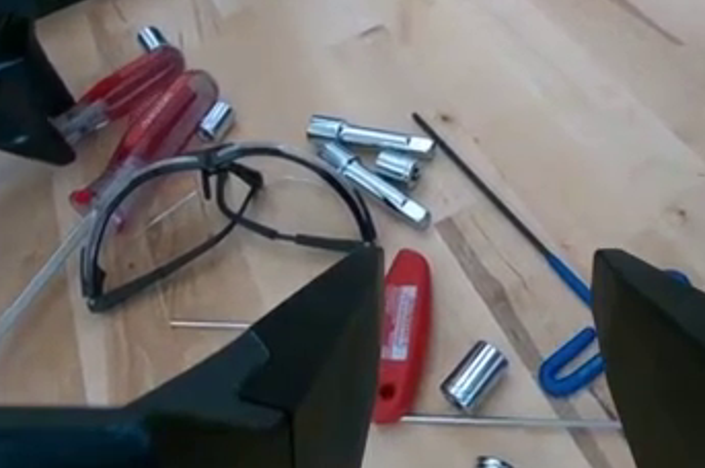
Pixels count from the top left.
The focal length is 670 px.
What forward distance along the tool axis separates the fingertips from the blue-ended hex key at 574,364 in inches?
Answer: 5.2 inches
how far left or right do the fingers have to go to be in line with the blue-ended hex key at 574,364
In inches, please.
Answer: Right: 2.0 inches
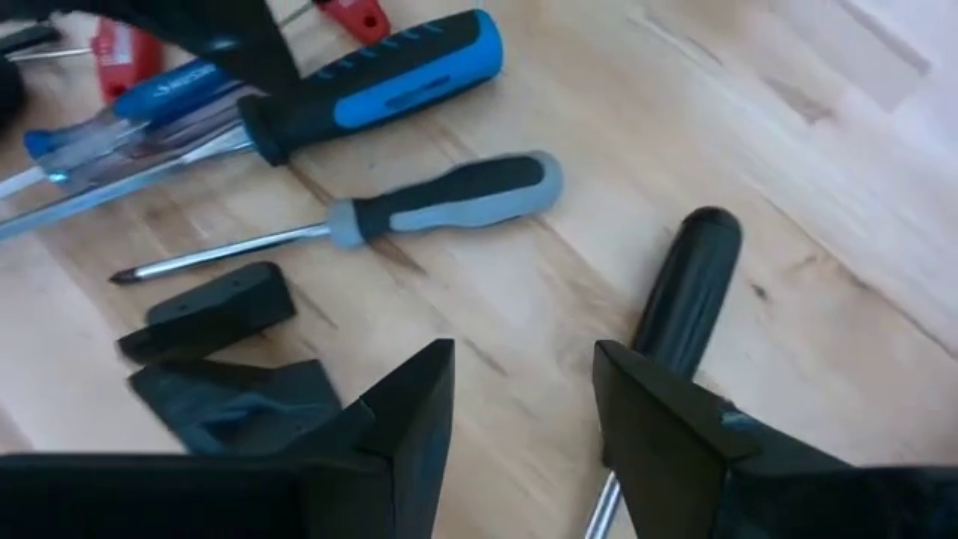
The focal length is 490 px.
What forward distance along the tool axis separates the fingertips from the grey-handled screwdriver at 434,195 in inches?
Answer: 4.3 inches
how far left or right do the fingers have to go to be in line with the grey-handled screwdriver at 434,195
In inches, please.
Answer: Left: 1.2 inches
